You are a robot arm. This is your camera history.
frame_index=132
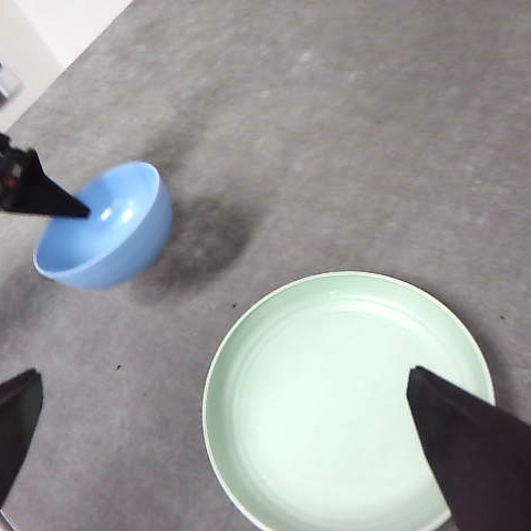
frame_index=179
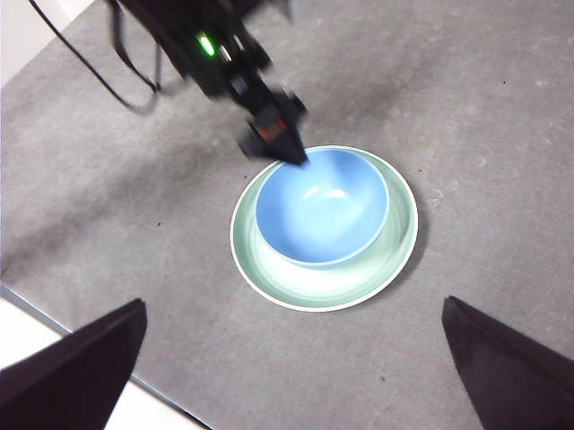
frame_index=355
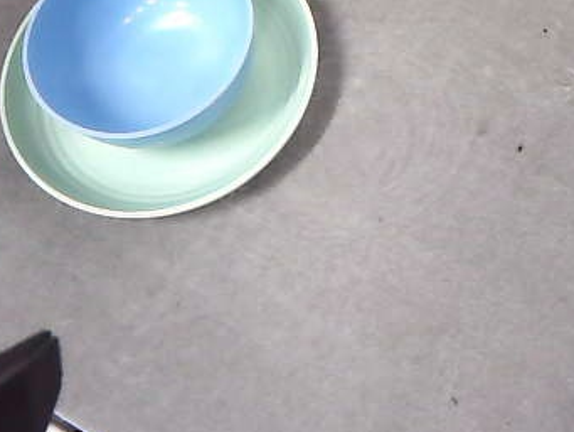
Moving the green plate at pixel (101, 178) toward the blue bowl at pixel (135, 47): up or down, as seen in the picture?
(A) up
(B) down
(A)
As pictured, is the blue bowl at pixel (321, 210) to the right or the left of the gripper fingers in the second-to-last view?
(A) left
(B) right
(B)
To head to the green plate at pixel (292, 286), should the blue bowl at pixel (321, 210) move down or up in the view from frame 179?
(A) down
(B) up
(A)
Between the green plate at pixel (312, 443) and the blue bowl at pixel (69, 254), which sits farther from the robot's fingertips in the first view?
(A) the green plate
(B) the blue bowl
(B)
